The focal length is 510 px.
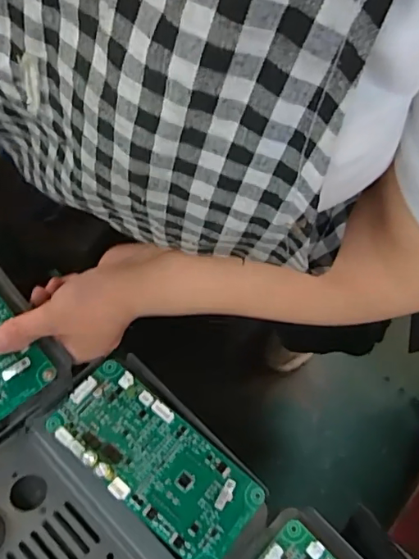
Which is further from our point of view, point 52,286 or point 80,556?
point 52,286

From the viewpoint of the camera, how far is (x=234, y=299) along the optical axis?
275 mm

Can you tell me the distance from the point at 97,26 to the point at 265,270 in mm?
139

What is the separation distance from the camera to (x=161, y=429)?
1.117 ft

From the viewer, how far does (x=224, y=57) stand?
0.425 feet

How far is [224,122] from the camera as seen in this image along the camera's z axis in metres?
0.148

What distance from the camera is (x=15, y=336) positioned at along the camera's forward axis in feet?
1.141

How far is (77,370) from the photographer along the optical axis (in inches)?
14.42

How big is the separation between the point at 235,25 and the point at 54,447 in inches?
12.35

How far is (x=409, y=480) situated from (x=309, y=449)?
0.663 ft

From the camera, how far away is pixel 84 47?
6.42 inches

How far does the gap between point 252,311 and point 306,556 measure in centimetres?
15.7

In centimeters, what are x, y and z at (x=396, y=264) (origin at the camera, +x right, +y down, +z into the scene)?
(8.0, -0.6, 21.0)

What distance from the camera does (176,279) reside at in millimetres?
296

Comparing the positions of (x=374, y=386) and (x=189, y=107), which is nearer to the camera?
(x=189, y=107)

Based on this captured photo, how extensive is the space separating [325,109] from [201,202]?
6.6 centimetres

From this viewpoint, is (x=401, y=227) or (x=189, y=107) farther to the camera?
(x=401, y=227)

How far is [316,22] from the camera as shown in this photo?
113mm

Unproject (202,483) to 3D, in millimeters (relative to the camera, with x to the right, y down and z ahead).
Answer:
(-4, 128, 325)

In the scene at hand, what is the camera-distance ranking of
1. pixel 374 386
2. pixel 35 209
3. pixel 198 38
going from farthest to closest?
pixel 374 386 > pixel 35 209 > pixel 198 38

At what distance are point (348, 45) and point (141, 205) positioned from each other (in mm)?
111

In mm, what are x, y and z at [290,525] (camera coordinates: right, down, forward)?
(51, 153, 316)

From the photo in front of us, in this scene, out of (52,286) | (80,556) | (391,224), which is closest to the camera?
(391,224)
